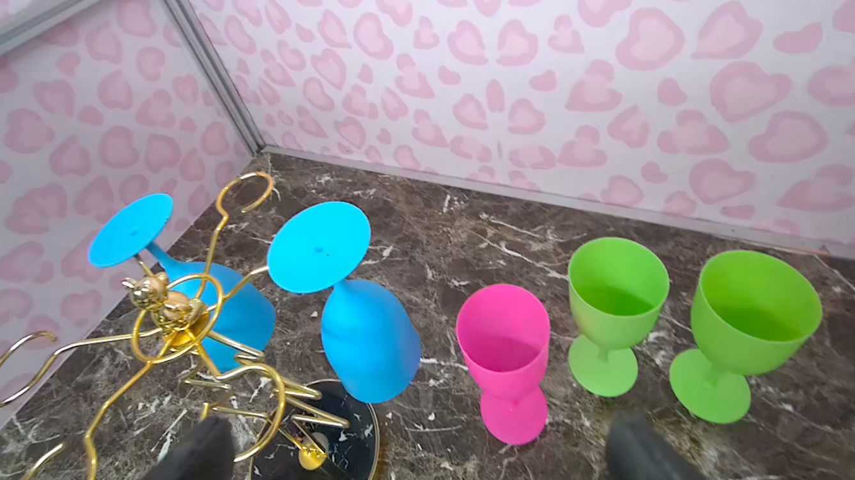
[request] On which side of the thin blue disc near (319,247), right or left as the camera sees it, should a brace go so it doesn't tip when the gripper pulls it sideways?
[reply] right
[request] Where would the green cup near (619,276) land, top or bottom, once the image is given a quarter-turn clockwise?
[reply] bottom
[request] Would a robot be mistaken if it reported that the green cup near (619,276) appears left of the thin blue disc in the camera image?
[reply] yes
